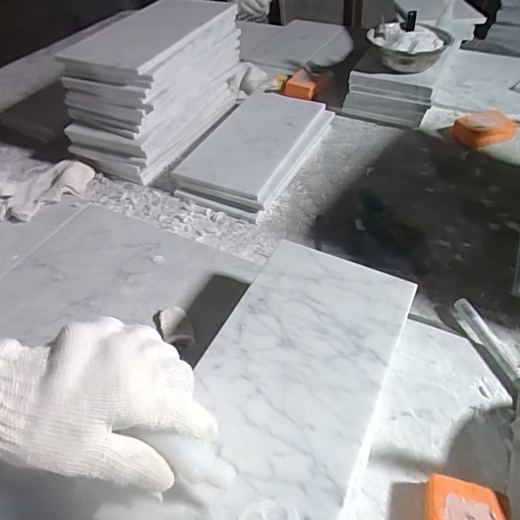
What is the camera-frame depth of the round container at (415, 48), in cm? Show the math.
Edge pixels: (366, 38), (453, 40)
Actual size across the view ≈ 16.6 cm
Apparent size = √((453 − 366)² + (40 − 38)²) = 87 px
Focal length ≈ 400 px
Distance = focal length × actual size ÷ apparent size = 400 × 16.6 ÷ 87 = 76.3 cm
